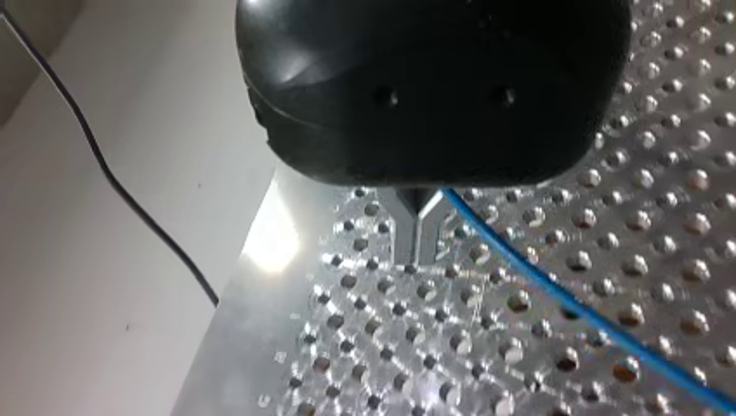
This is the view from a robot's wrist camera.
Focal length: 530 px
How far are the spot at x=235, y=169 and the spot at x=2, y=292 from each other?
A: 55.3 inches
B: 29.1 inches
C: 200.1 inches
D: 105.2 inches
B: 29.1 inches
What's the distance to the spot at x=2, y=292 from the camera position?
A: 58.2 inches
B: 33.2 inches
A: 58.2 inches
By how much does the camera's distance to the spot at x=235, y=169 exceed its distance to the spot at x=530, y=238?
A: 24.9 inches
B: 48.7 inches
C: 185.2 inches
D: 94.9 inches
B: 48.7 inches
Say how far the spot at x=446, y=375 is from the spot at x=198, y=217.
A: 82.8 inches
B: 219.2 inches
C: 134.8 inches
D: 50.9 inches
D: 50.9 inches
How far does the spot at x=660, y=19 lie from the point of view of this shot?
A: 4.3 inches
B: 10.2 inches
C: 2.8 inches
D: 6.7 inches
B: 10.2 inches
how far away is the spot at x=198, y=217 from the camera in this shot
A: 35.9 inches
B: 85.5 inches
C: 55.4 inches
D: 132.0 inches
C: 55.4 inches
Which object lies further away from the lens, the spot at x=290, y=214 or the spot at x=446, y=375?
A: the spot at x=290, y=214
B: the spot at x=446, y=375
A: the spot at x=290, y=214
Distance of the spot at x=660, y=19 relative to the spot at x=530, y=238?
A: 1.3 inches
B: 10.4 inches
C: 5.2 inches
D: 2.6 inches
C: 5.2 inches
